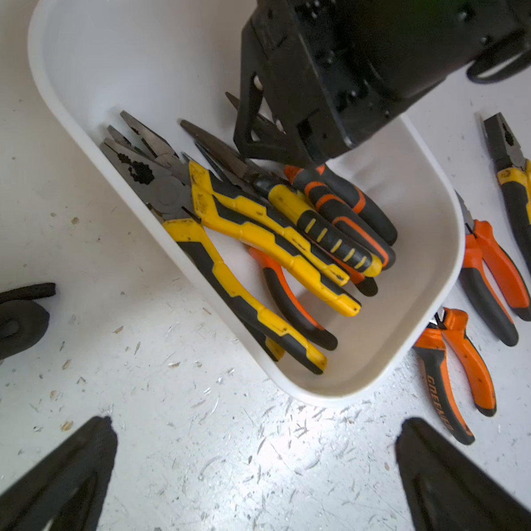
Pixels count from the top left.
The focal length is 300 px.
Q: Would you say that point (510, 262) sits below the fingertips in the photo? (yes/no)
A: No
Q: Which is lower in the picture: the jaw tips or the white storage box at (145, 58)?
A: The jaw tips
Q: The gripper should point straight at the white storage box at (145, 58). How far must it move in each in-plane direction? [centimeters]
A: 7.6 cm left, 11.3 cm up
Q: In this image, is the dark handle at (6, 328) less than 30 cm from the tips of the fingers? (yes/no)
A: Yes
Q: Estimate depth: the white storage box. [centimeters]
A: ~20.1 cm
